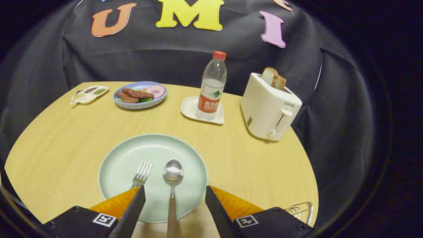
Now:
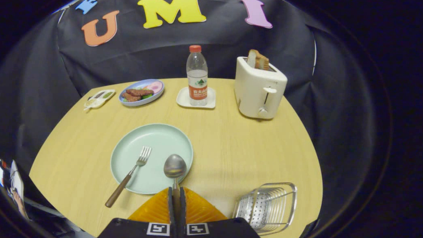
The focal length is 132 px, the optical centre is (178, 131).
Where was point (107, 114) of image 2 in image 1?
[97, 112]
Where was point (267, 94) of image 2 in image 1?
[282, 115]
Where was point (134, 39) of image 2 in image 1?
[141, 36]
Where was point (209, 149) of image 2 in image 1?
[219, 170]
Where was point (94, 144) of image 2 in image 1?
[77, 148]
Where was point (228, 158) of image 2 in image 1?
[239, 181]
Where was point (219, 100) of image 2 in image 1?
[227, 116]
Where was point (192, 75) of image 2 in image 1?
[209, 84]
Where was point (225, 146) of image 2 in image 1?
[236, 167]
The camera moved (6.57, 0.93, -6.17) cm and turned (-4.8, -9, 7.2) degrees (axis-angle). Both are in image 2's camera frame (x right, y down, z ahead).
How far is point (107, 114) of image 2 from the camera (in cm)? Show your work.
Match in image 1: (97, 112)
Lens distortion: too large to triangulate
Depth by eye ≈ 49.8 cm
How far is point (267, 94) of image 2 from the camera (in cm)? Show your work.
Match in image 1: (282, 115)
Lens distortion: too large to triangulate
Depth by eye ≈ 27.7 cm
